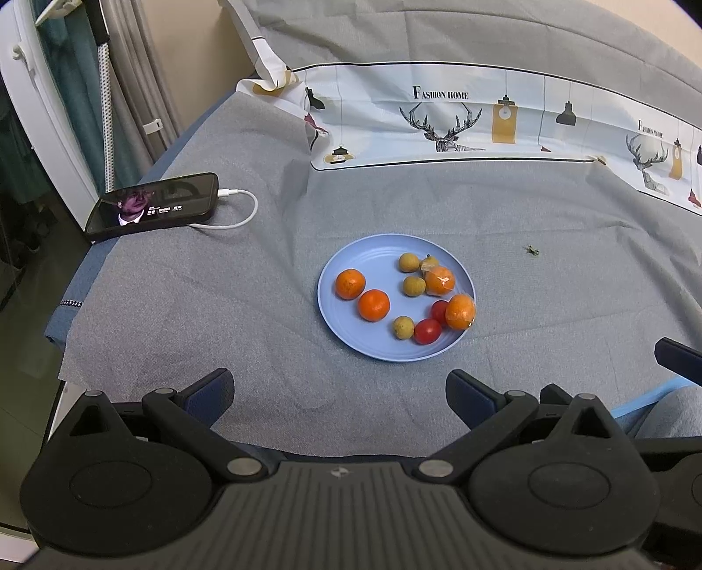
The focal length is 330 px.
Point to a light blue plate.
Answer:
(351, 333)

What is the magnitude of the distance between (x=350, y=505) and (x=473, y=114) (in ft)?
2.513

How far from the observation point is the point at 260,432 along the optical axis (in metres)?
0.261

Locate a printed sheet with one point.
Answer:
[482, 118]

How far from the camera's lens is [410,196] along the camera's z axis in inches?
21.39

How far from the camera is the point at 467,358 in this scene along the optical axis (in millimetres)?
362

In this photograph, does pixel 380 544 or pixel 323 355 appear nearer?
pixel 380 544

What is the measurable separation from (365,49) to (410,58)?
0.095 meters

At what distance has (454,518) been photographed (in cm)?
4.4

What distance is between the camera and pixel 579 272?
0.420 m

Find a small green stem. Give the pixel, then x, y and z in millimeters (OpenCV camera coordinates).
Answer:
(531, 251), at (299, -67, 453)

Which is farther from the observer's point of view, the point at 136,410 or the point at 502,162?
the point at 502,162

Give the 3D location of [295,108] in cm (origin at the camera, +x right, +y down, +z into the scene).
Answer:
(-8.8, -34.8, 54.2)

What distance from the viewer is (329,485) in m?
0.055

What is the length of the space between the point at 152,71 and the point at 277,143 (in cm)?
67.5

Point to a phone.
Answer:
(153, 205)

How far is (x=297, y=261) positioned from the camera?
1.462 feet

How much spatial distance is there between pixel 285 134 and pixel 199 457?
1.653 ft

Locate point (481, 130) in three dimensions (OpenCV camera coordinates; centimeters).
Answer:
(31.8, -37.4, 63.1)

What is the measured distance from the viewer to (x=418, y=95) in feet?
1.939

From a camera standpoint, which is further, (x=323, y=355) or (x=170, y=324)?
(x=323, y=355)
